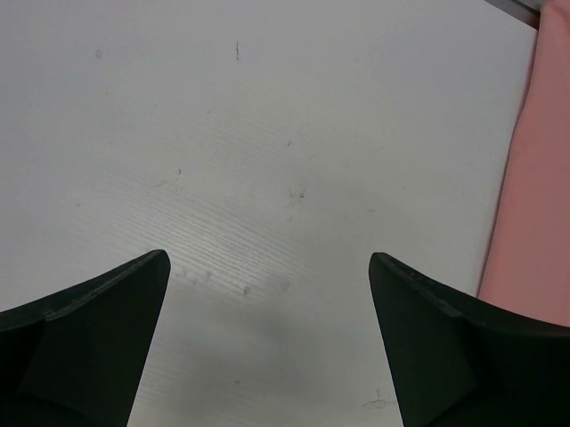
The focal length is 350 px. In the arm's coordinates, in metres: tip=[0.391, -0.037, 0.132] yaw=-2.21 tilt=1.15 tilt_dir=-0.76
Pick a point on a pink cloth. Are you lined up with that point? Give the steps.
Pink cloth: at (527, 270)
Spot straight below the gripper: (236, 279)
Error right in the picture ≈ 0.250 m
Error up in the picture ≈ 0.012 m
Picture right, in the arm's axes = (cos(yaw), sin(yaw)) = (cos(-2.21), sin(-2.21)) = (-0.597, -0.803)
Picture up, in the arm's axes = (-sin(yaw), cos(yaw)) = (0.803, -0.597)
Move = error right * picture right + error up * picture up = 0.250 * (-0.597, -0.803) + 0.012 * (0.803, -0.597) = (-0.140, -0.208) m
Target = tip + move = (0.391, -0.037) + (-0.140, -0.208) = (0.251, -0.245) m
Distance to move = sqrt((-0.140)^2 + (-0.208)^2) = 0.251 m
Lined up (within 0.02 m)? 0.251 >= 0.02, so no
